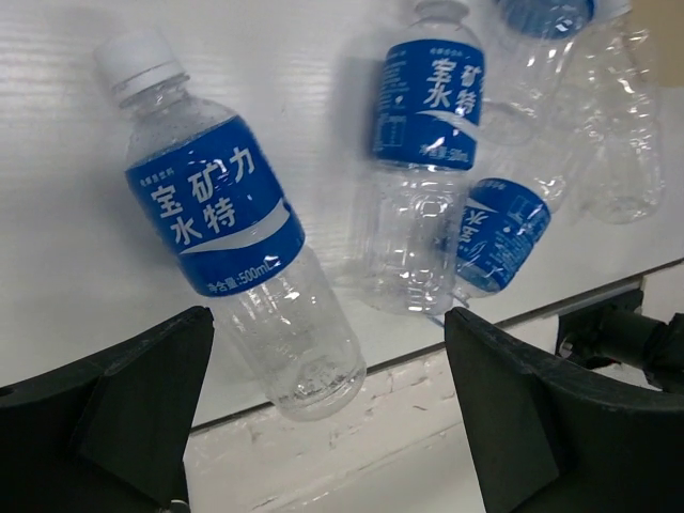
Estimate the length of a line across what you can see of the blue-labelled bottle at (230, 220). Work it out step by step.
Physical size ~ 5.6 cm
Opposite edges: (175, 254), (282, 190)
Apparent size = sqrt((282 - 175)**2 + (254 - 190)**2) = 125 px
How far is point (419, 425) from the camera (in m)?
0.381
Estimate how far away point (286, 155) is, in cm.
24.8
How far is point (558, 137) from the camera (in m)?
0.384
